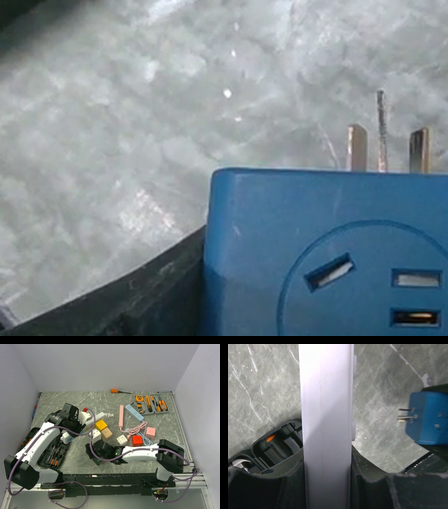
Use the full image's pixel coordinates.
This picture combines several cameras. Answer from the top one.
How far away from the viewer does the spot at pixel 244,129 sit? Use m. The camera is 0.264 metres from the spot at pixel 244,129.
Depth check: is the blue plug cube at 378,328 in front of the spot at pixel 60,63 from the camera's point of view? Yep
How far is the spot at pixel 446,29 away from the blue plug cube at 378,328? Use m. About 0.156 metres.
